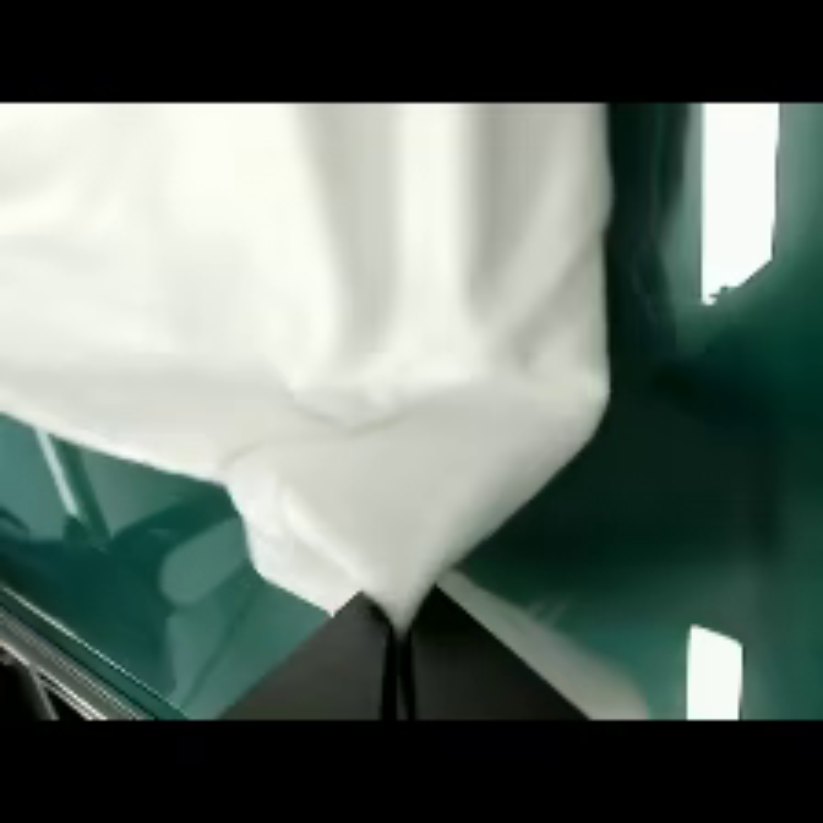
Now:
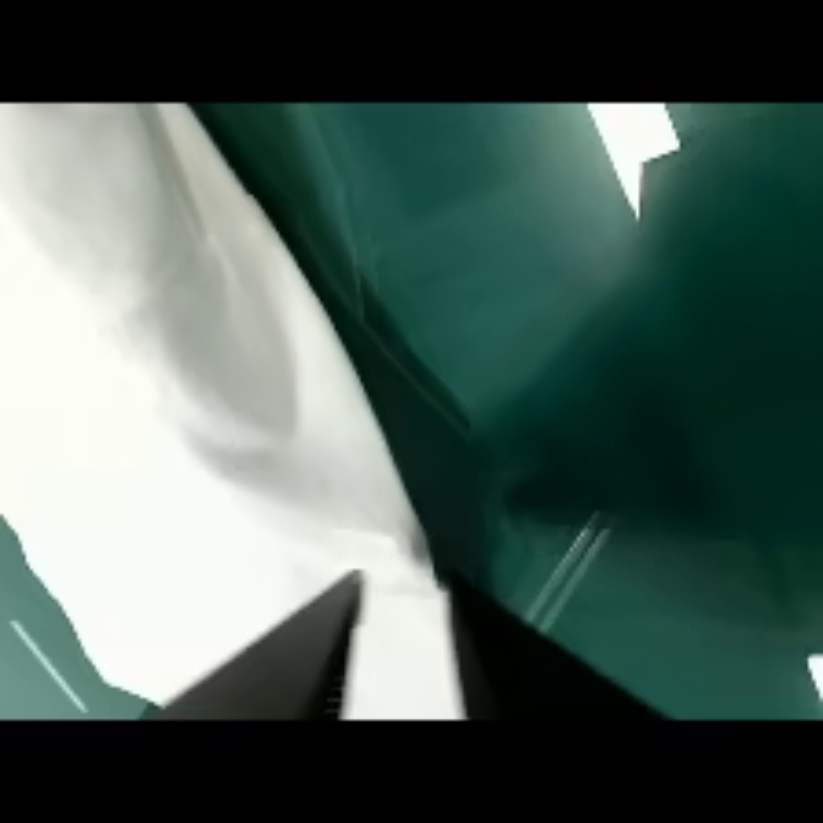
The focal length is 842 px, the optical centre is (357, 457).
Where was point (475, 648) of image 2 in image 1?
on the gripper
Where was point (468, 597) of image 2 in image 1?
on the gripper
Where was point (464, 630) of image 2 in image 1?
on the gripper
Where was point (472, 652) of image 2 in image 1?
on the gripper
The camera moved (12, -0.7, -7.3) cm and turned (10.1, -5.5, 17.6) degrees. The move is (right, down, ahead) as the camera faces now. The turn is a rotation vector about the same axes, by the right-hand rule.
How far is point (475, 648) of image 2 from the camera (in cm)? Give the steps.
Same point in image 1: it moves with the camera, so can't triangulate
Depth by eye ≈ 13.2 cm
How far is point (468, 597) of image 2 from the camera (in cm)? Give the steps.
Same point in image 1: it moves with the camera, so can't triangulate
Depth by eye ≈ 15.0 cm
